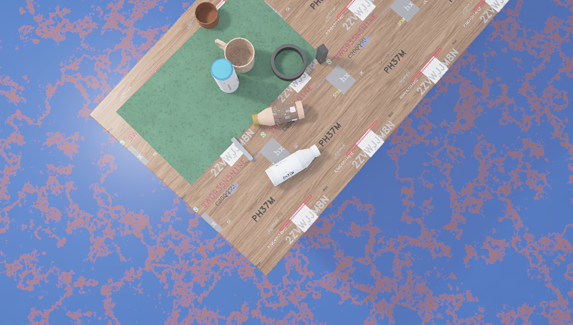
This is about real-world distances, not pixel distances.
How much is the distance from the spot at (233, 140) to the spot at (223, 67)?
0.200 m
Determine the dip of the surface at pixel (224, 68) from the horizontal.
0°
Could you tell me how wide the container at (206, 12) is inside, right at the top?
0.056 m
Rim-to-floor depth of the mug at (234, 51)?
0.066 m
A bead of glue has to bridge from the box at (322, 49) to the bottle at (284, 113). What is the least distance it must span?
0.115 m
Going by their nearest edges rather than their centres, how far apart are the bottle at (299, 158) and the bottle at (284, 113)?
0.074 m
